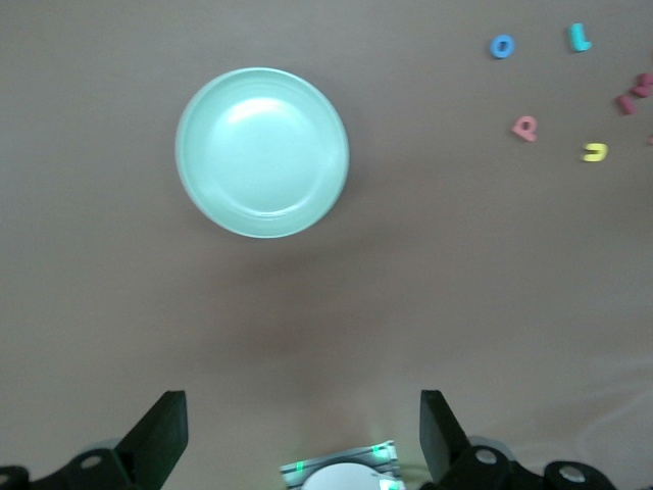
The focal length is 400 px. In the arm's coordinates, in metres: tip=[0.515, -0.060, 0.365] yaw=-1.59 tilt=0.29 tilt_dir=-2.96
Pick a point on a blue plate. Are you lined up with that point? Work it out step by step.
Blue plate: pixel (263, 148)
Where the gripper would land: (303, 194)
Offset right in the image ≈ -0.046 m
Offset up in the image ≈ 0.058 m
Image right, in the arm's axes = (cos(yaw), sin(yaw)) = (cos(-1.59), sin(-1.59)) = (-0.019, -1.000)
Image up, in the arm's axes = (-sin(yaw), cos(yaw)) = (1.000, -0.019)
Move = offset right · image right + offset up · image up = -0.046 · (-0.019, -1.000) + 0.058 · (1.000, -0.019) = (0.059, 0.045) m
Target = tip + move = (0.515, -0.060) + (0.059, 0.045) = (0.574, -0.015) m
Distance to move = √(0.059² + 0.045²) = 0.074 m
Lined up (within 0.02 m)? 0.074 ≥ 0.02, so no
